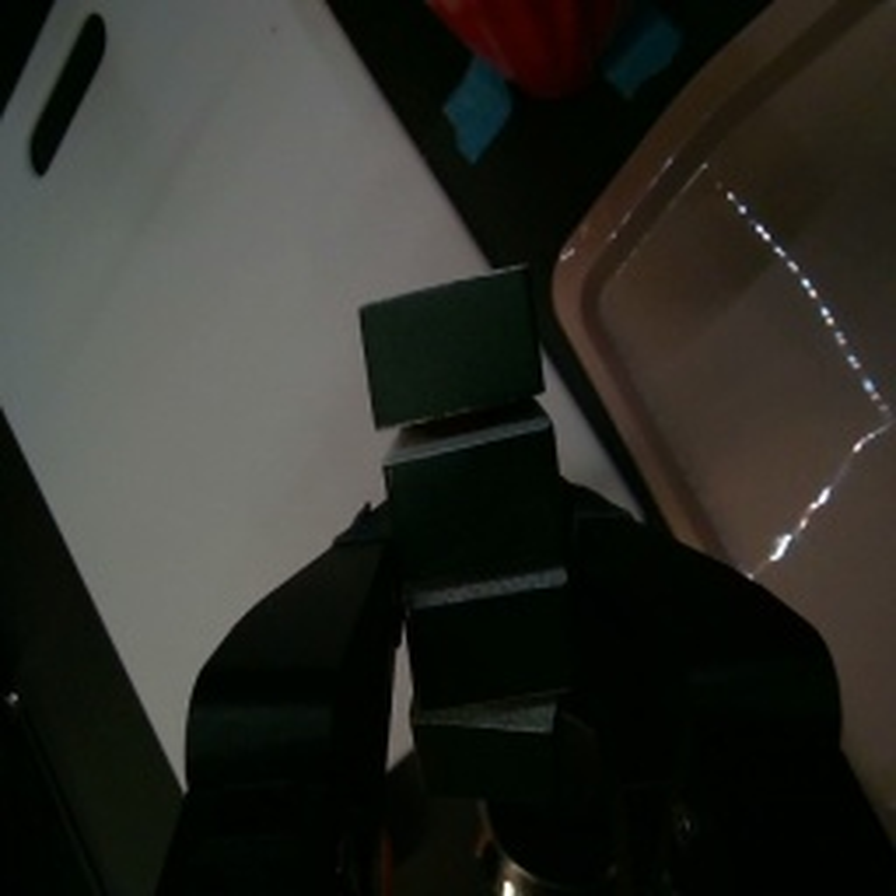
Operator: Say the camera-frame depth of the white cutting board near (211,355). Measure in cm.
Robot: Roughly 29.6 cm.
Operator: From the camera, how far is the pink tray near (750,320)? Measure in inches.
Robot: Roughly 8.1 in.
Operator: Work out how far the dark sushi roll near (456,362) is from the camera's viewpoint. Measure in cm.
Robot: Roughly 11.1 cm.
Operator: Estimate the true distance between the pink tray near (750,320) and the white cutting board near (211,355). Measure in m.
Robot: Roughly 0.260 m.
